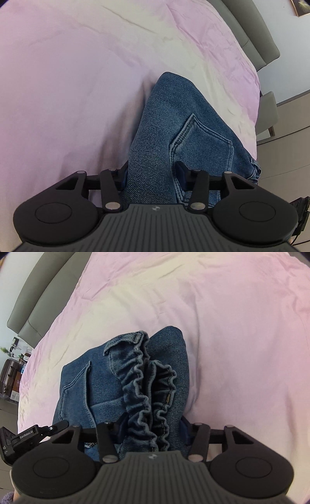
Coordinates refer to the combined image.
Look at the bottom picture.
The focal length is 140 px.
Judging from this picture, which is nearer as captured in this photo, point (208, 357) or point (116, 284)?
point (208, 357)

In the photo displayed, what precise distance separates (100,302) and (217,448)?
1.521 feet

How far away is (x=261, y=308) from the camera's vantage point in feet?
0.437

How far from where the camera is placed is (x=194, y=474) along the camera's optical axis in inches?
1.79

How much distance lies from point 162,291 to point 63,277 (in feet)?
2.796

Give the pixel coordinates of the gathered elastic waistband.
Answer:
(147, 399)

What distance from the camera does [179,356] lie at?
0.144m

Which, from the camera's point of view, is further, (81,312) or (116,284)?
(81,312)

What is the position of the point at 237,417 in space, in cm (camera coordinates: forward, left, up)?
(12.4, -8.4, -3.5)

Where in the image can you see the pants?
(108, 384)

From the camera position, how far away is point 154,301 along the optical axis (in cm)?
24.5

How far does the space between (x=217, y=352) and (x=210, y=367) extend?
21 millimetres

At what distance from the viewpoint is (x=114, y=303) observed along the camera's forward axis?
324 millimetres

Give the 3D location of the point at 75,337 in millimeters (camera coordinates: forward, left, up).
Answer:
(399, 250, 144)

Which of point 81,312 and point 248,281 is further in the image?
point 81,312

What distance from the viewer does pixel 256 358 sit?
0.419 ft

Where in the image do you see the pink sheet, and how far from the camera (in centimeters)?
(232,329), 15.0 centimeters

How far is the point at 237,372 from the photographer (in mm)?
136

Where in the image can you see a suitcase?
(8, 378)

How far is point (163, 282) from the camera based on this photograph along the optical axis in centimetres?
25.0

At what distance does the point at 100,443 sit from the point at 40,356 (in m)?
0.847
